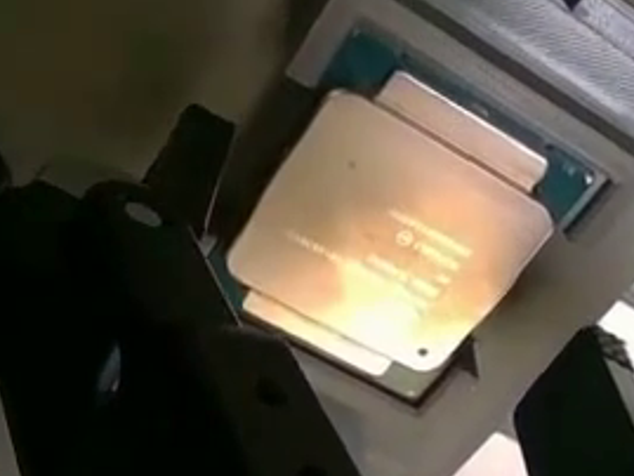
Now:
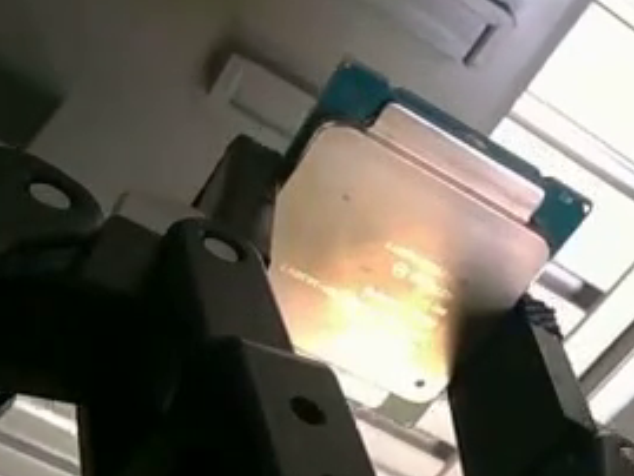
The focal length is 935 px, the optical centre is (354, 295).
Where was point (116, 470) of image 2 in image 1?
on the gripper
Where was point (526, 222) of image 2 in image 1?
moved
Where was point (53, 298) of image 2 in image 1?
on the gripper
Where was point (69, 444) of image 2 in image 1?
out of view
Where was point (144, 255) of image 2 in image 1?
on the gripper
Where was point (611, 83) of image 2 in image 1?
out of view
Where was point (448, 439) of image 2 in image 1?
out of view
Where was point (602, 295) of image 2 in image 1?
out of view
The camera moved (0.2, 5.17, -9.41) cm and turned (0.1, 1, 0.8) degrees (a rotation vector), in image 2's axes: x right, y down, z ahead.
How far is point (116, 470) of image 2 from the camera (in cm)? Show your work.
In image 1: it moves with the camera, so can't triangulate
Estimated depth ≈ 9.8 cm
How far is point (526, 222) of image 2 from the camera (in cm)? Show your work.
In image 1: it moved, so can't triangulate
Estimated depth ≈ 13.9 cm
